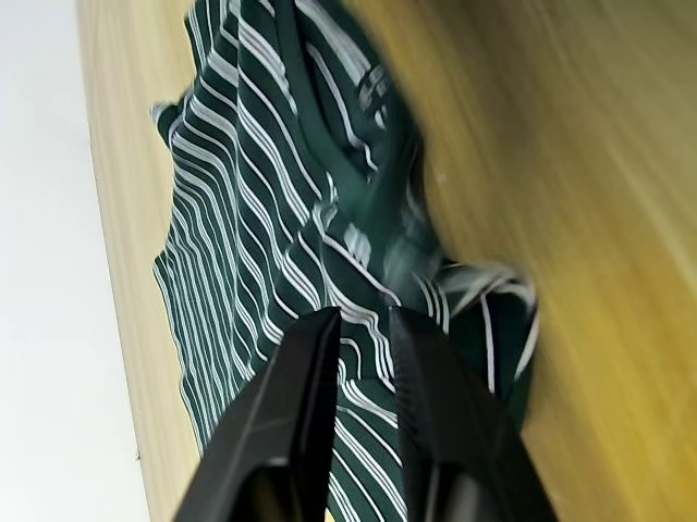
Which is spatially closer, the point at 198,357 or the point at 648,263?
the point at 648,263

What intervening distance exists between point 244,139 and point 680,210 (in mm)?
206

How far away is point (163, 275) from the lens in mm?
399

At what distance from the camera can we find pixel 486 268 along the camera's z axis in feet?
0.375

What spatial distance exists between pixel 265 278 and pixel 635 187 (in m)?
0.178

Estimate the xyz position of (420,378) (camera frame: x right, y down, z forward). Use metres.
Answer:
(0.013, 0.019, 0.064)

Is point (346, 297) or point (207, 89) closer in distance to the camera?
point (346, 297)

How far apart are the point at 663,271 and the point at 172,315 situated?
0.433 m

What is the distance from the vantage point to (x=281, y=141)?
183 mm

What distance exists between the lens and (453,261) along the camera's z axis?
5.05 inches

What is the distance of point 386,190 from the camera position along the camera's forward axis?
135 millimetres

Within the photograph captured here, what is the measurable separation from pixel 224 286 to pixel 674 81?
28.1cm

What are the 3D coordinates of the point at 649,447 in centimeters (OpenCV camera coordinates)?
(8.4, 4.7, 9.2)

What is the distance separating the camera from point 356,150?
0.462 ft

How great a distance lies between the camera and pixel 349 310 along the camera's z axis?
13.4cm

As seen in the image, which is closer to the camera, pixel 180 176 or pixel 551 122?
pixel 551 122

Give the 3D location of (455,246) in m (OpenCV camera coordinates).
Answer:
(0.040, -0.014, 0.128)

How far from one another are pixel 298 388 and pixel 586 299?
0.092m

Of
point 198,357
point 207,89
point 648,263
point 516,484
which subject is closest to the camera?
point 516,484

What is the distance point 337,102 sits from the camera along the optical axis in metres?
0.149

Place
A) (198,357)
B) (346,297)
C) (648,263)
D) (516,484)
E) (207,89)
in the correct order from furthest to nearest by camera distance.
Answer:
(198,357) → (207,89) → (346,297) → (648,263) → (516,484)

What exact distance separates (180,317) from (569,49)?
0.395 meters

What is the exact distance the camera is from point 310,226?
16.7 cm
